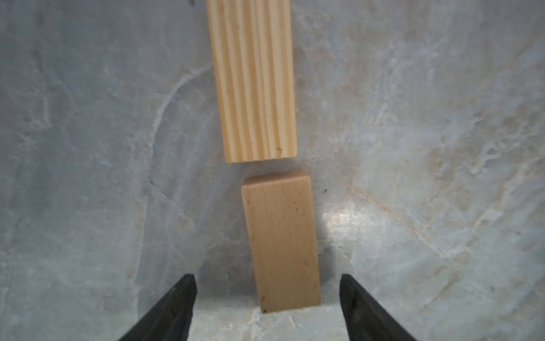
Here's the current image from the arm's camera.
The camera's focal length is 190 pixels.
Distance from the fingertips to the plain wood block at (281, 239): 2.9 cm.
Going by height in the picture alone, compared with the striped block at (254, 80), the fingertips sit lower.
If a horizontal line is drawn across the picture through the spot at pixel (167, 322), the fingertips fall above it.
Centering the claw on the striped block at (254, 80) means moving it 0.5 cm left and 8.5 cm up.
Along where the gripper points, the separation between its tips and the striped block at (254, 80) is 1.3 cm.
